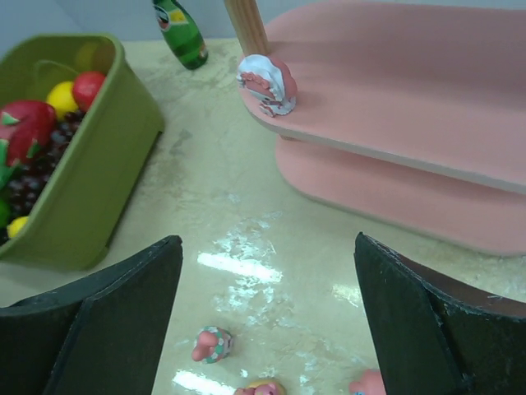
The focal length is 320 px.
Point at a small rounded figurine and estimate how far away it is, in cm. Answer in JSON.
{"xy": [214, 341], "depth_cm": 38.7}
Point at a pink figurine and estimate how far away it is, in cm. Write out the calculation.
Position in the image: (265, 76)
Edges: (247, 56), (292, 109)
Apparent size = sqrt((292 - 247)^2 + (109 - 56)^2) = 70 px
True size ≈ 6.3 cm
Depth = focal length * true size / apparent size = 320 * 6.3 / 70 = 28.8 cm
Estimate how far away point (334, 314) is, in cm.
41.8
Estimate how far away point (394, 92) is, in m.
0.297
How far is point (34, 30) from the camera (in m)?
0.692
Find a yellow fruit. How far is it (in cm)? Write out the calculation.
Position in the image: (61, 99)
Edges: (56, 86), (72, 111)
Apparent size = sqrt((72 - 56)^2 + (111 - 86)^2) = 30 px
True size ≈ 5.9 cm
Depth = focal length * true size / apparent size = 320 * 5.9 / 30 = 62.9 cm
